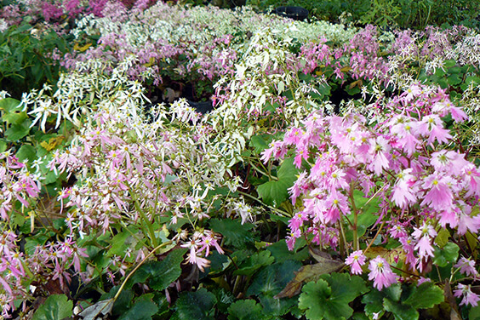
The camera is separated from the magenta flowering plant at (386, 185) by 489 mm.
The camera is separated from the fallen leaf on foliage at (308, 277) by 535 mm.
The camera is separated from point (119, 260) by 626 mm.
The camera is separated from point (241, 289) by 635 mm.
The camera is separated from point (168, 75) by 1520 mm.
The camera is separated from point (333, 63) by 1434 mm.
